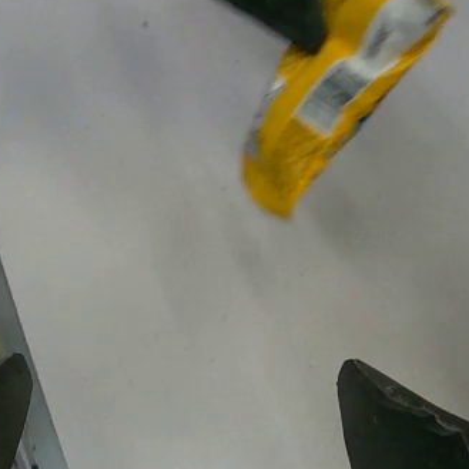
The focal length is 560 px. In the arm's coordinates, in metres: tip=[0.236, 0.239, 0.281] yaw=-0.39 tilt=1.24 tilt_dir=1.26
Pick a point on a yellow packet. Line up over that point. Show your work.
Yellow packet: pixel (385, 13)
Spot straight below the gripper: (275, 455)
Error right in the image ~ 0.072 m
Error up in the image ~ 0.164 m
Image right, in the arm's axes = (cos(yaw), sin(yaw)) = (cos(-0.39), sin(-0.39)) = (0.925, -0.380)
Image up, in the arm's axes = (-sin(yaw), cos(yaw)) = (0.380, 0.925)
Move = error right * image right + error up * image up = 0.072 * (0.925, -0.380) + 0.164 * (0.380, 0.925) = (0.129, 0.124) m
Goal = tip + move = (0.236, 0.239) + (0.129, 0.124) = (0.365, 0.363) m
Length of the move = sqrt(0.129**2 + 0.124**2) = 0.179 m
Already lined up (within 0.02 m)? 0.179 >= 0.02, so no
